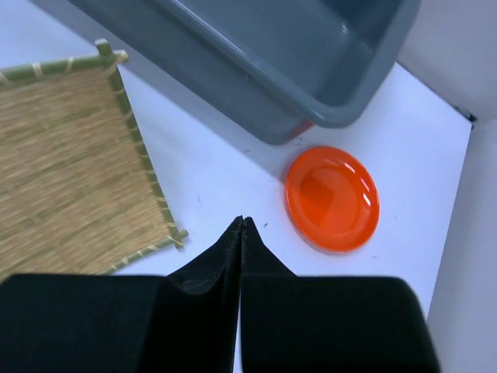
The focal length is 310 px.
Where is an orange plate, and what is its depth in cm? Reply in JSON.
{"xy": [331, 198], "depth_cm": 43.5}
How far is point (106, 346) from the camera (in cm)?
3.0
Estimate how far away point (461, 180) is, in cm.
55.0
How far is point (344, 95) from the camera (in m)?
0.349
